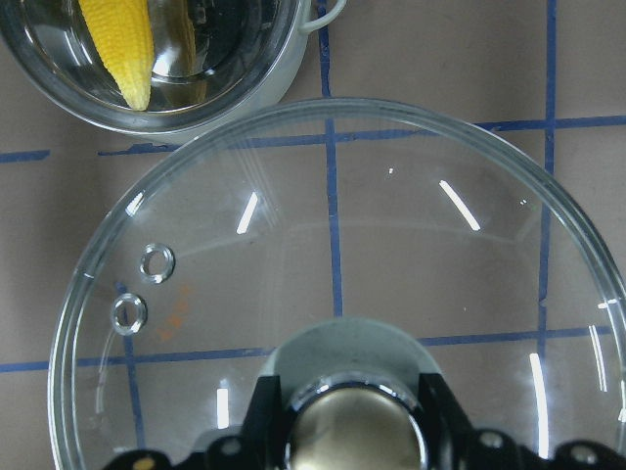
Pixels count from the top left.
camera to the spot at pixel (322, 245) distance pls
Reply in plain English.
Along the camera's viewing axis, the spot at pixel (322, 245) is 19.9 in out.
How far away does the spot at pixel (291, 363) sit from the point where this was shot? Reply in plain English.
The picture puts the spot at pixel (291, 363) at a depth of 6.0 in.
What is the distance between the spot at pixel (322, 245) and the spot at pixel (431, 121), measured point to point? Reply in plain English.
The direct distance between the spot at pixel (322, 245) and the spot at pixel (431, 121) works out to 12.2 in.
Could you estimate how much farther the spot at pixel (603, 138) is from the camera than the spot at pixel (432, 406)? Reply in plain English.
In this image, the spot at pixel (603, 138) is behind the spot at pixel (432, 406) by roughly 13.9 in.
depth of the spot at pixel (396, 63)
Reply in plain English.
The depth of the spot at pixel (396, 63) is 18.7 in.
camera to the spot at pixel (431, 121) distance pls
Reply in plain English.
The spot at pixel (431, 121) is at a depth of 8.1 in.
